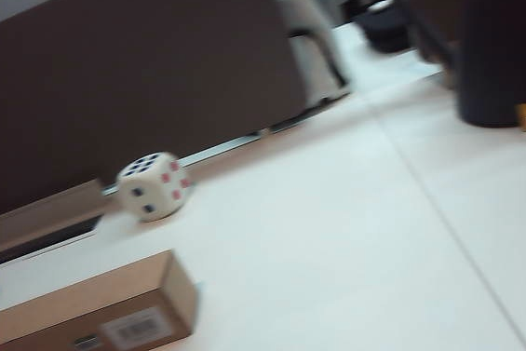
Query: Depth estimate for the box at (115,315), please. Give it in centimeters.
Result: 40.7 cm
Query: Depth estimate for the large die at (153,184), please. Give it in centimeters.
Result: 64.0 cm
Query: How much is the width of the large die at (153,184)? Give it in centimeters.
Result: 10.9 cm
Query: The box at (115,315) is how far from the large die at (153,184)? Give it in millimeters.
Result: 272 mm
